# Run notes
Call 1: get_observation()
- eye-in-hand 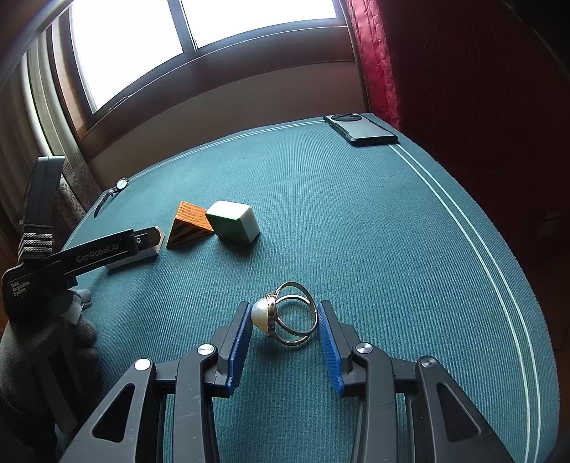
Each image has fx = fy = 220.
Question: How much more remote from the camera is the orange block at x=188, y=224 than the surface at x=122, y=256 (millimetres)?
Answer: 60 millimeters

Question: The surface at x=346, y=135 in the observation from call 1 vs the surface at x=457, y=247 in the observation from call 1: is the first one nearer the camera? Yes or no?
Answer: no

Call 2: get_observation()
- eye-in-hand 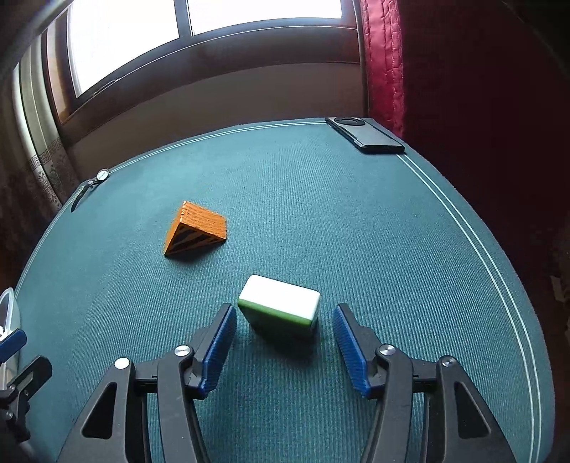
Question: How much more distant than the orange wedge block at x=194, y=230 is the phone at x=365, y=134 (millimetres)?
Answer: 137 millimeters

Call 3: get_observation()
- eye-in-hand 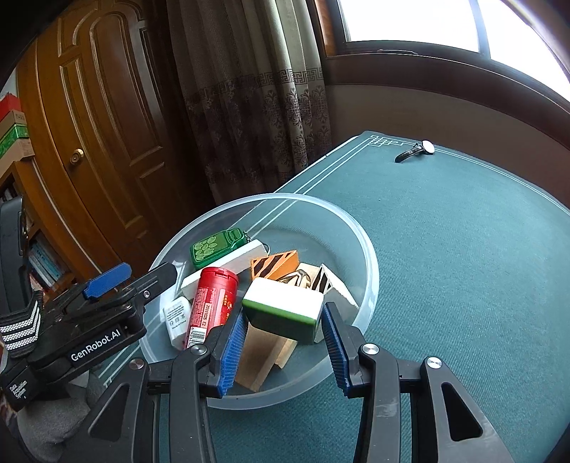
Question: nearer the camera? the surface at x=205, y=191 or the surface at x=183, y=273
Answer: the surface at x=183, y=273

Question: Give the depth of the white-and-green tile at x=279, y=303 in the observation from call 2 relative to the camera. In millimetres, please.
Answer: 106 millimeters

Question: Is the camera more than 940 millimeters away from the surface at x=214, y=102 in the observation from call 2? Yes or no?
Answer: no

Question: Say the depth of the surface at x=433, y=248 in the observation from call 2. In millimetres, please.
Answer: 155 millimeters

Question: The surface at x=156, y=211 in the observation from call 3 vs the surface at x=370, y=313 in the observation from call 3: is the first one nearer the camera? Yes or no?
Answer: no

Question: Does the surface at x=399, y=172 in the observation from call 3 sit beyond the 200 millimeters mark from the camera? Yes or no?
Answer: yes

